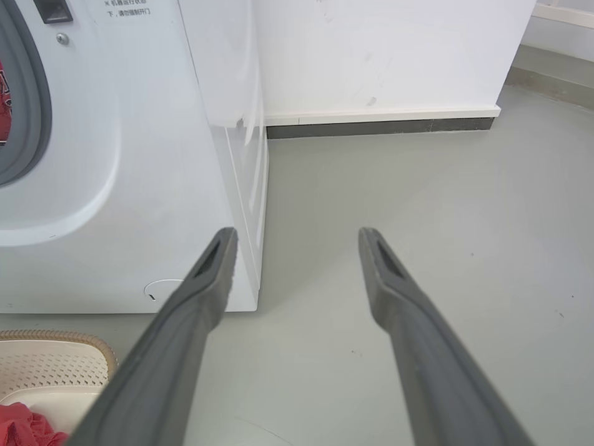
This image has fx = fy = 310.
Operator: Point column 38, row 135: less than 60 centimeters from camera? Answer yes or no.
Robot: yes
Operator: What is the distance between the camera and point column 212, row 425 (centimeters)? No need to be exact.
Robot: That's 44 centimeters.
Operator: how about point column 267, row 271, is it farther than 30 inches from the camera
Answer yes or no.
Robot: no
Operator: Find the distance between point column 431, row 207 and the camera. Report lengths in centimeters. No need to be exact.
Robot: That's 72 centimeters.
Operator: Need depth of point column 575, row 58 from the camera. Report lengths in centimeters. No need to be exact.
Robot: Depth: 112 centimeters.
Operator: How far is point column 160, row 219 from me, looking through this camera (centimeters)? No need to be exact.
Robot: Depth: 35 centimeters.
